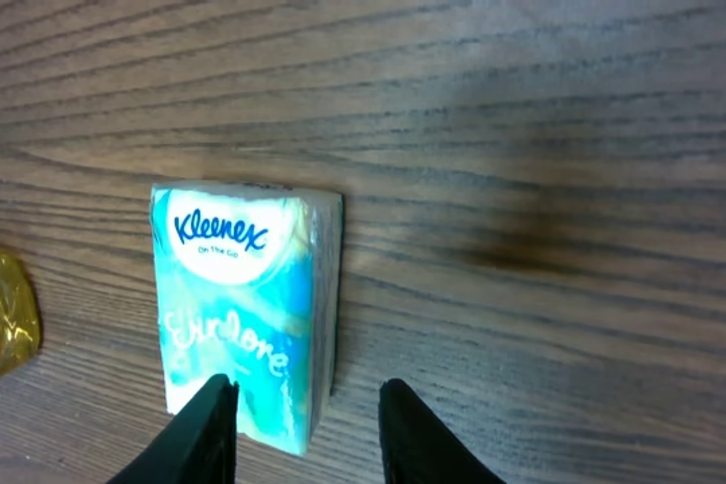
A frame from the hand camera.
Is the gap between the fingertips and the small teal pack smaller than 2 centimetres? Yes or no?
no
